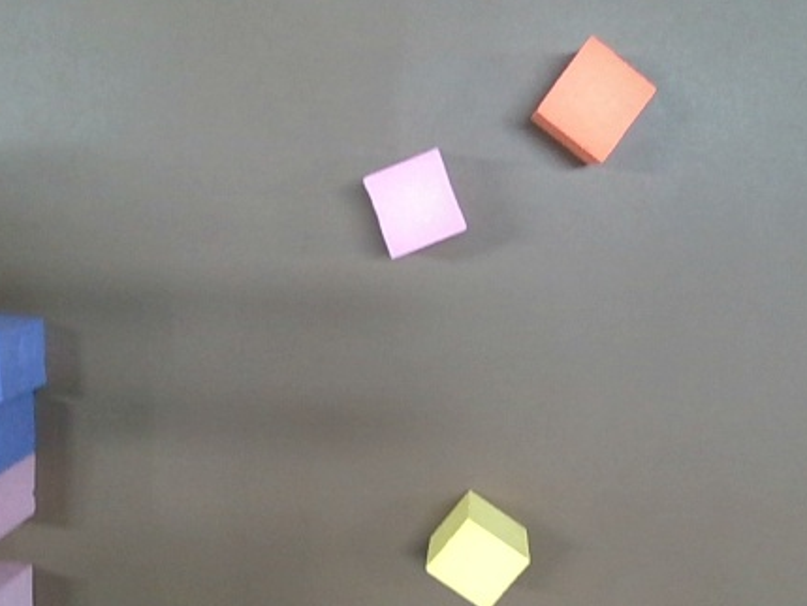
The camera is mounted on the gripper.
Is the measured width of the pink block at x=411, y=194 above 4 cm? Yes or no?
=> Yes.
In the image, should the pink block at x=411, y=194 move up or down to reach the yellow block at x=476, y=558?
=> Down.
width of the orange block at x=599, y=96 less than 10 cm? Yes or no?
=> Yes.
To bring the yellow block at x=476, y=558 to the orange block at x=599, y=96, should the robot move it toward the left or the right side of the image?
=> Right.
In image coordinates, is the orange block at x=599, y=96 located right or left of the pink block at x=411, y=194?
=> Right.
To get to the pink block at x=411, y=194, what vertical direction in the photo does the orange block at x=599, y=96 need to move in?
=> Down.
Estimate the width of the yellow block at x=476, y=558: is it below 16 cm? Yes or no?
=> Yes.
